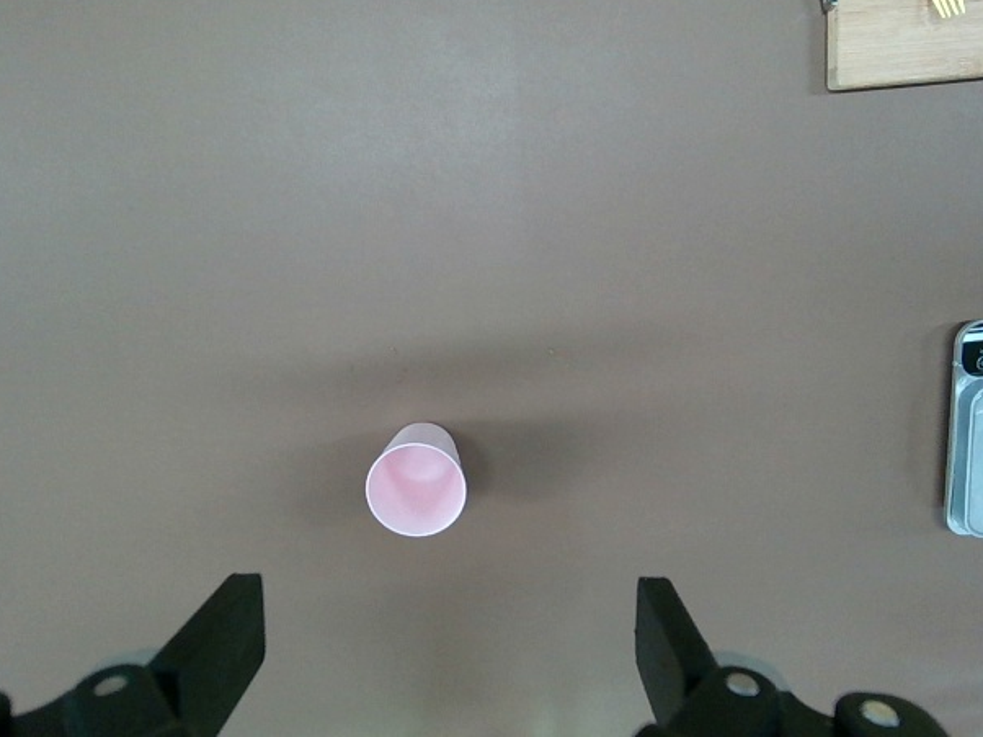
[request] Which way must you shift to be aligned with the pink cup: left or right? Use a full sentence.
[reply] For alignment with the pink cup, the direction of travel is left.
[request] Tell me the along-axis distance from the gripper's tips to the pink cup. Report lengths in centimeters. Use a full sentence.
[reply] For the fingertips to be even with the pink cup, the arm must advance 37.5 cm.
